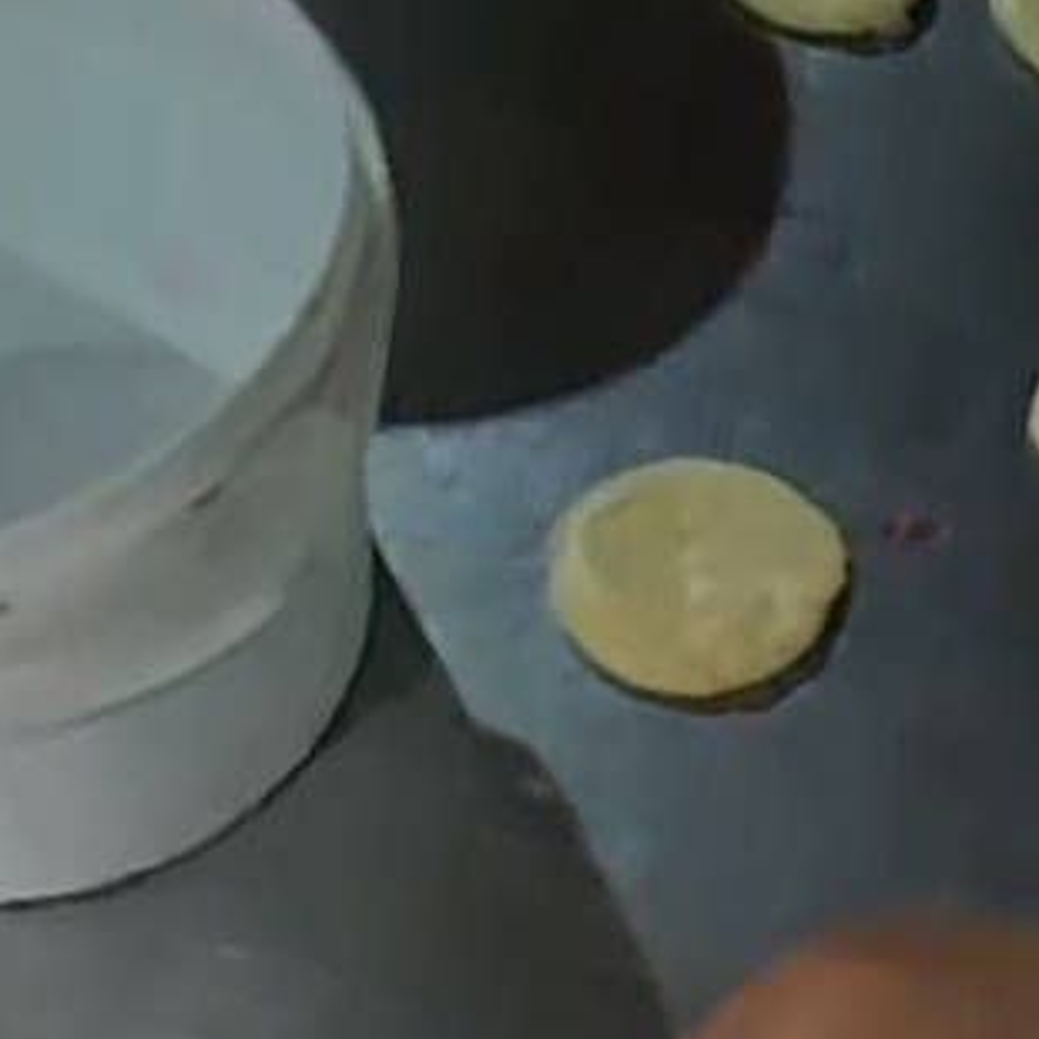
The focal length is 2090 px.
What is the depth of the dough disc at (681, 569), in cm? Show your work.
Edges: (548, 582), (848, 582)
Real size ≈ 8.6 cm
Apparent size = 848 - 548 = 300 px
Depth = focal length * real size / apparent size = 2090 * 8.6 / 300 = 59.9 cm
